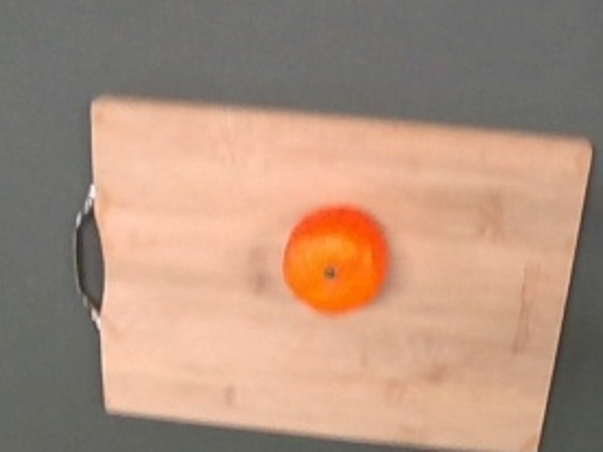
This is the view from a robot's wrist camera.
Input: If the camera can't move and both are equally far away, which of the orange located at [337, 250] or the wooden cutting board located at [202, 188] would need a more wide-angle setting to fill the picture?
Output: The wooden cutting board
Input: Would turning the camera right swing it toward or away from the wooden cutting board located at [202, 188]?
Output: Away from
Input: Claim one says the wooden cutting board located at [202, 188] is the smaller object; claim two says the orange located at [337, 250] is the smaller object. Which is wrong, claim two or claim one?
Output: Claim one
